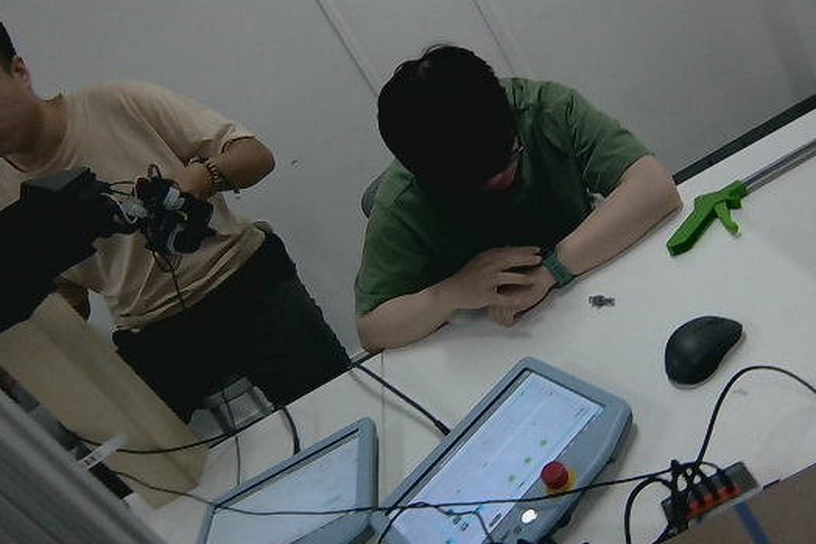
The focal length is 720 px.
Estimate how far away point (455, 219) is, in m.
1.235
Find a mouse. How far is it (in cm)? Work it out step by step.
Pixel: (703, 340)
Edge pixels: (668, 377), (727, 318)
Span in the image = sqrt((727 - 668)^2 + (377 - 318)^2) = 83 px
True span ≈ 10.2 cm
Depth = focal length * true span / span in the image = 720 * 10.2 / 83 = 88.5 cm
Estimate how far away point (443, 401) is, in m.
1.060
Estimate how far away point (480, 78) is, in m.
1.037
